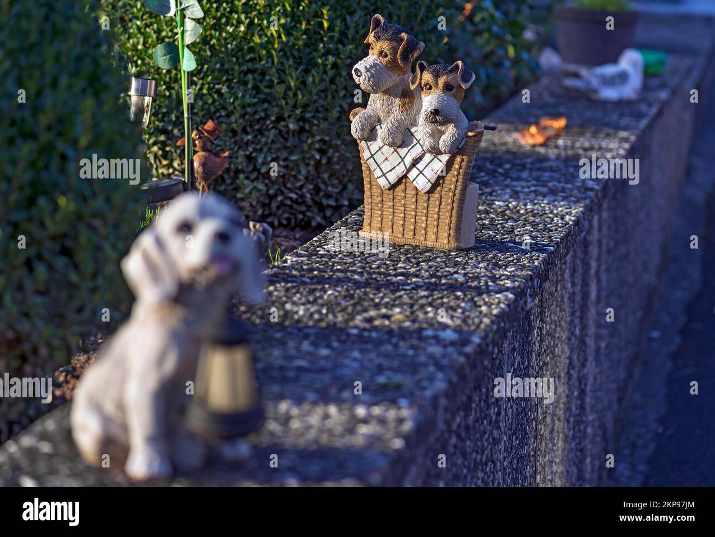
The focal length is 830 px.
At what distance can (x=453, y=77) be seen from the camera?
266cm

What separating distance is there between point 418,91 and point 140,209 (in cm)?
100

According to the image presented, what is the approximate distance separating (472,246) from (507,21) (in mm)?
3496

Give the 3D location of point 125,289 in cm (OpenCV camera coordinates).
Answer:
(-63, 6, 225)

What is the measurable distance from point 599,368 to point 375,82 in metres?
2.05

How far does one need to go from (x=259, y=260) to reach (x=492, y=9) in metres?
2.63

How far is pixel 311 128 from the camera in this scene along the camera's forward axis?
156 inches

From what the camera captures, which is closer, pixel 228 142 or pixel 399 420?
pixel 399 420

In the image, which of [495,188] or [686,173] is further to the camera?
[686,173]

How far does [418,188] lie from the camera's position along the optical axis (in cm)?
289

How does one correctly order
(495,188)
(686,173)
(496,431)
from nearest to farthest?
(496,431)
(495,188)
(686,173)

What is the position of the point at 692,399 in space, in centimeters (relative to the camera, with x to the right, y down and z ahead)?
(200, 78, 496)

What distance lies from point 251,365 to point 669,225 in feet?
21.5

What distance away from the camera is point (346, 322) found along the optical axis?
2.29m

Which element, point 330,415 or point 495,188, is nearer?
point 330,415

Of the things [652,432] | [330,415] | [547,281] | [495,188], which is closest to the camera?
[330,415]

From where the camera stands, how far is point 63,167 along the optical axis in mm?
2112

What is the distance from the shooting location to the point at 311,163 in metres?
3.99

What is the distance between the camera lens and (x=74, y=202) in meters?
2.03

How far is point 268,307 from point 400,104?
0.92 m

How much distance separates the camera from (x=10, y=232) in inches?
79.5

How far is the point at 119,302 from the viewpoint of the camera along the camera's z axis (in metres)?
2.25

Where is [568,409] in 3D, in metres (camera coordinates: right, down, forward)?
(0.86, 0.57, 3.38)
